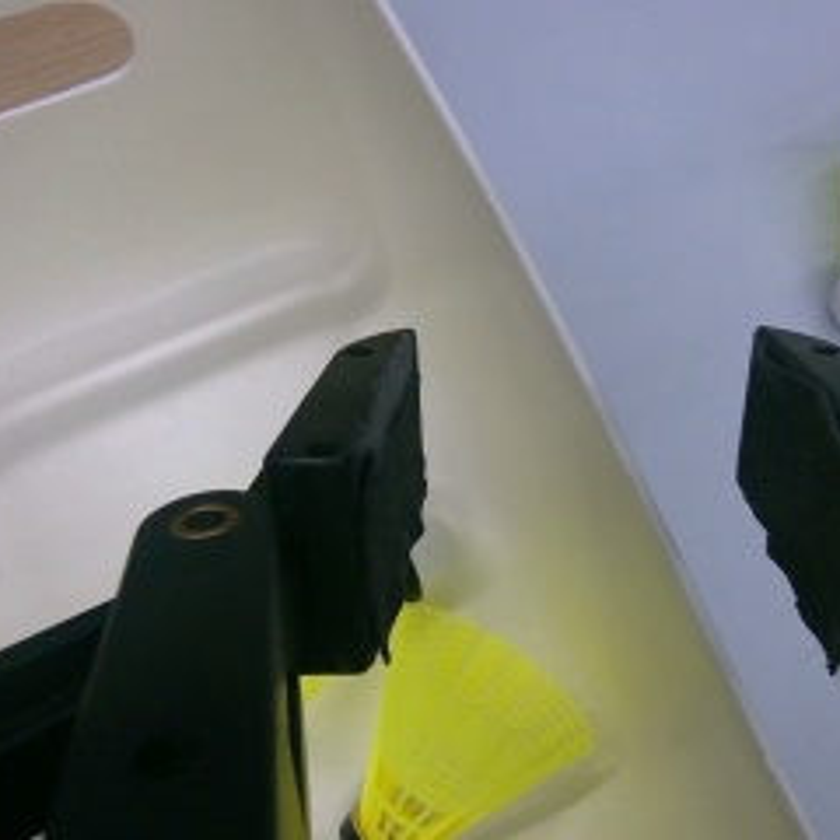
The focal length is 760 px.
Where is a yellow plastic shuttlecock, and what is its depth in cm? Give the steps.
Pixel: (467, 736)
Endpoints: (379, 717), (581, 758)
Apparent span = √((581 - 379)² + (758 - 717)²) = 206 px
Real span ≈ 5.9 cm
Distance from the camera = focal length · real span / apparent span = 760 · 5.9 / 206 = 21.8 cm
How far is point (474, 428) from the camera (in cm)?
26.7
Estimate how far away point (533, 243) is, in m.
0.29
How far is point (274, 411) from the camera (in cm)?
26.1
